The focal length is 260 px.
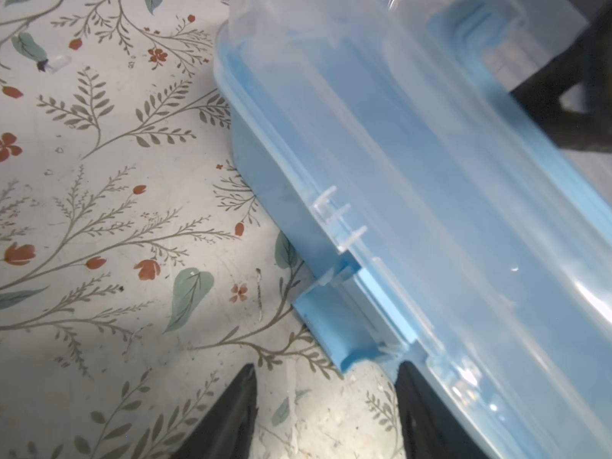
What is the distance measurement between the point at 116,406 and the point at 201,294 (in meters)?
0.057

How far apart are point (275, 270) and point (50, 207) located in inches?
4.87

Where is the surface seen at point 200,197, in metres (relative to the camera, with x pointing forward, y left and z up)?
(0.171, 0.066, 0.019)

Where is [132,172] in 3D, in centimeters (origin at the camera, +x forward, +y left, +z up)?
(16.7, 10.5, 3.2)

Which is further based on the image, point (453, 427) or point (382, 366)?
point (382, 366)

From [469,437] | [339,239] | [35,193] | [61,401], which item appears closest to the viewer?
[469,437]

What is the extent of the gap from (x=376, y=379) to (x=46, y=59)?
0.929ft

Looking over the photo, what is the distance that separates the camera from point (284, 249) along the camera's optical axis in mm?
172

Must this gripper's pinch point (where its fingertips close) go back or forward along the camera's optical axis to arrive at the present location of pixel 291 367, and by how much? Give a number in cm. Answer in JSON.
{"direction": "forward", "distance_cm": 5.4}

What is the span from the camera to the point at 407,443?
3.20 inches

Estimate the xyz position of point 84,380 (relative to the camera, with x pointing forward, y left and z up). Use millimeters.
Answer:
(128, 101, -65)

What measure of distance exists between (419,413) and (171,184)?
0.170 m

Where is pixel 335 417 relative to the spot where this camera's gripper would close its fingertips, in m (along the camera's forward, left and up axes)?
(0.050, -0.010, -0.048)

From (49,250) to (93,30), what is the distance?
15.3 cm

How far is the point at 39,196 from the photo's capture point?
0.496 feet

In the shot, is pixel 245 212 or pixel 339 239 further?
pixel 245 212

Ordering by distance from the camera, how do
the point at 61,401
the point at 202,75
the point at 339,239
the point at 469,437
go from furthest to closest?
1. the point at 202,75
2. the point at 61,401
3. the point at 339,239
4. the point at 469,437

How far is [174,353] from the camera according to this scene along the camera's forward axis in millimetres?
139

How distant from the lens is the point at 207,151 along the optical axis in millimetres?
184

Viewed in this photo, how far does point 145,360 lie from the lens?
0.444ft

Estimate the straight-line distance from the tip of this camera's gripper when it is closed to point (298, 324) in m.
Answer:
0.065

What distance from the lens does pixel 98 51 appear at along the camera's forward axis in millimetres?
192

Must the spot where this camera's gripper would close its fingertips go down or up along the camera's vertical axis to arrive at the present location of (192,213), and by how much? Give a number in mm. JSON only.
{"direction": "up", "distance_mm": 60}

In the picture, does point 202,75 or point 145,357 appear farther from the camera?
point 202,75

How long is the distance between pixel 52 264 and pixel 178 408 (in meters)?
0.093

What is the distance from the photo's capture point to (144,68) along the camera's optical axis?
196 mm

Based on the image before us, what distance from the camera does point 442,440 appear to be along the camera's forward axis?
0.191 feet
